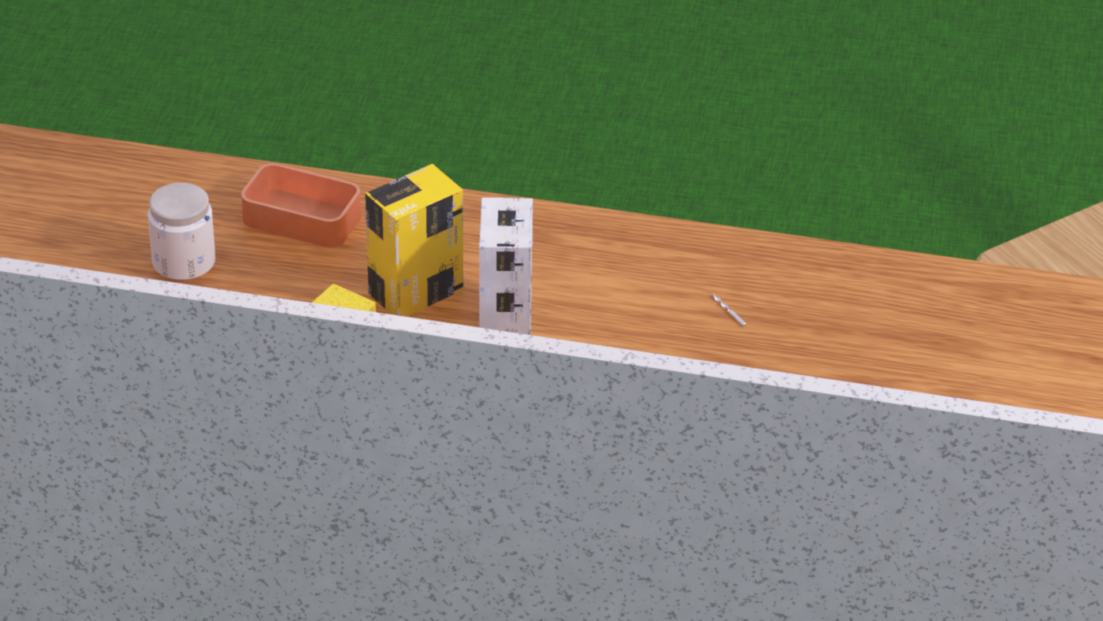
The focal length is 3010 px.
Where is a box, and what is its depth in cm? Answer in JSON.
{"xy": [414, 241], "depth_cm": 357.1}
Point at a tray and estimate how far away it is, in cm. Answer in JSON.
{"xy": [301, 205], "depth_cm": 379.5}
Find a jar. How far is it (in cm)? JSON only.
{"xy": [181, 231], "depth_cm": 362.8}
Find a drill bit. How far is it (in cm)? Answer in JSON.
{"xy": [730, 311], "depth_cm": 364.4}
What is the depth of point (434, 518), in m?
2.959
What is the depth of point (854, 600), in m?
2.910
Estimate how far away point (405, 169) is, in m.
5.340
